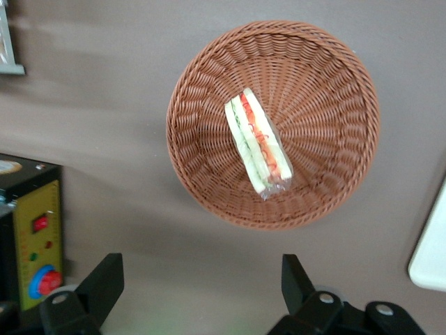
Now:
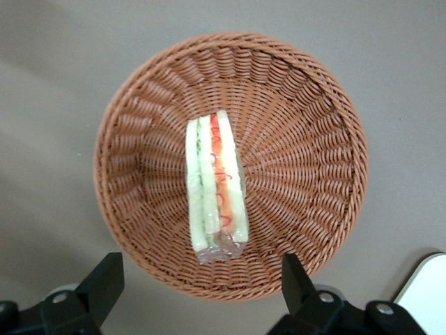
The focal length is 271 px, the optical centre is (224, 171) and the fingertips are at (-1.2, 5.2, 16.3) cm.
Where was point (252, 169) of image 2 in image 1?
[284, 124]
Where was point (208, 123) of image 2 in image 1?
[239, 102]
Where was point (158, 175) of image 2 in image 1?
[215, 151]
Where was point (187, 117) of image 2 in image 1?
[222, 102]
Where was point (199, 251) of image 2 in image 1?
[261, 192]
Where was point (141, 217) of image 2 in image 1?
[213, 185]
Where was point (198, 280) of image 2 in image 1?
[269, 218]
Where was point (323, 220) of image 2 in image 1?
[352, 146]
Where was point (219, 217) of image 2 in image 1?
[267, 166]
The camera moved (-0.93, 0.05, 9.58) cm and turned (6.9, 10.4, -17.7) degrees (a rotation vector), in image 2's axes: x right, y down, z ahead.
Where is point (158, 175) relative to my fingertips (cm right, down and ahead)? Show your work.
Same point in image 1: (215, 151)
Lens distortion: small
Without the rotation = (215, 151) rotated by (-6.9, -10.4, 17.7) degrees = (167, 174)
Shift in x = 167 - 158 = 9 px, too small to triangulate
Estimated depth ~ 32.9 cm
Right of the camera = (x - centre x) * depth / focal length = (158 - 224) * 32.9 / 271 = -8.0 cm
Down from the camera = (y - centre y) * depth / focal length = (175 - 171) * 32.9 / 271 = 0.5 cm
From the fingertips = (right, down, depth) - fingertips = (-8.0, 0.5, 32.9) - (-1.2, 5.2, 16.3) = (-6.8, -4.7, 16.6) cm
If I closed now, would that point be between the fingertips? no
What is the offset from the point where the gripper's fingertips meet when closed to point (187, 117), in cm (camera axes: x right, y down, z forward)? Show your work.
Same point in image 1: (222, 102)
Lens distortion: small
Without the rotation = (222, 102) rotated by (-6.9, -10.4, 17.7) degrees = (190, 130)
Shift in y = 130 - 117 = 13 px
Pixels from centre = 130 - 171 = -41 px
Depth = (focal length * move down - pixels from centre * move ahead) / shift = (271 * 0.05 - (-41) * 9.58) / 13 = (13.55 - (-392.78)) / 13 = 406.33 / 13 = 31.3 cm
Right of the camera = (x - centre x) * depth / focal length = (187 - 224) * 31.3 / 271 = -4.3 cm
Down from the camera = (y - centre y) * depth / focal length = (117 - 171) * 31.3 / 271 = -6.2 cm
From the fingertips = (right, down, depth) - fingertips = (-4.3, -6.2, 31.3) - (-1.2, 5.2, 16.3) = (-3.1, -11.4, 15.0) cm
If I closed now, would that point be between the fingertips? no
